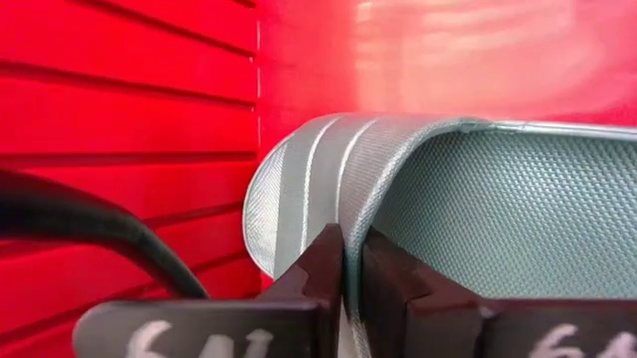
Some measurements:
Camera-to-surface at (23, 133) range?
11.5 cm
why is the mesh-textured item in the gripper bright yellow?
it isn't yellow, the mesh-textured item is grey with pale stripes.
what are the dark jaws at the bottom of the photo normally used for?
they're used for gripping and holding things.
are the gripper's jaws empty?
no, they're pinching something
